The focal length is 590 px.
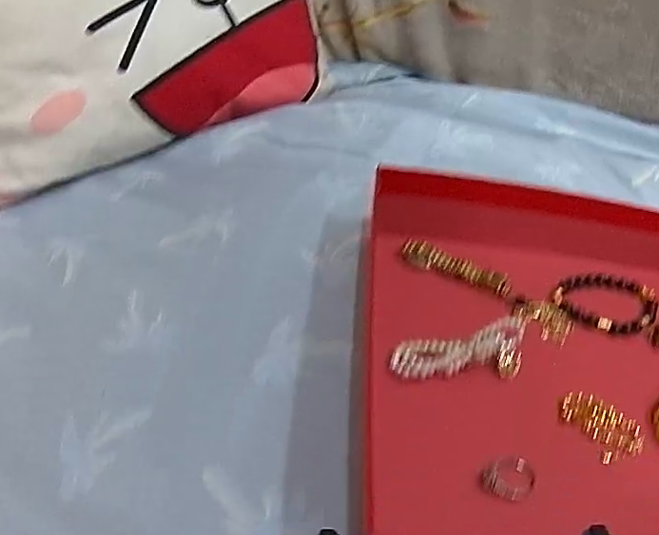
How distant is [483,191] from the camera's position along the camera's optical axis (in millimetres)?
346

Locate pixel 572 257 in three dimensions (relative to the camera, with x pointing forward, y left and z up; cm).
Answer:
(36.3, -15.8, 1.0)

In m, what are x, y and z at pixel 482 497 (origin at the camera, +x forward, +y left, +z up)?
(0.219, -0.061, -0.093)

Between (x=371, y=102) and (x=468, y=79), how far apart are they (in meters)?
0.140

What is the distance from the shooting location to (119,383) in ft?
0.861

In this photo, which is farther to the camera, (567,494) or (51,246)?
(51,246)

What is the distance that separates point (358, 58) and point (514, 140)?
0.716 ft

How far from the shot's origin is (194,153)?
1.473 ft

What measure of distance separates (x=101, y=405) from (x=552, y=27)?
1.600 ft

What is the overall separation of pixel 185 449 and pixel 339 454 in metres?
0.066

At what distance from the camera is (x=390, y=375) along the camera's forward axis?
0.271 metres

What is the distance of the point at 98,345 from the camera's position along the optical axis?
283 millimetres

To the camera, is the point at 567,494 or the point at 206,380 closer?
the point at 567,494

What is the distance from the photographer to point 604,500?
0.713 ft

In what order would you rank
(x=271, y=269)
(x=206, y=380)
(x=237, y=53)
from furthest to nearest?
(x=237, y=53) → (x=271, y=269) → (x=206, y=380)

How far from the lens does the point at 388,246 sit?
35.7 centimetres

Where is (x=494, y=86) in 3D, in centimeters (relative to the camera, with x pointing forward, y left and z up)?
(55.7, -15.6, 18.7)

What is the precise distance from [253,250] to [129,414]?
13.4 centimetres

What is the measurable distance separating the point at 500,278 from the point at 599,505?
0.147 meters

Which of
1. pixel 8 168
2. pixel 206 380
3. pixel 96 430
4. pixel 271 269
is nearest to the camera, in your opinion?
pixel 96 430

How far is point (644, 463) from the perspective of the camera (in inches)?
9.17

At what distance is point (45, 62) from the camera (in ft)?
1.189

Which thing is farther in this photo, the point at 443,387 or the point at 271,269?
the point at 271,269
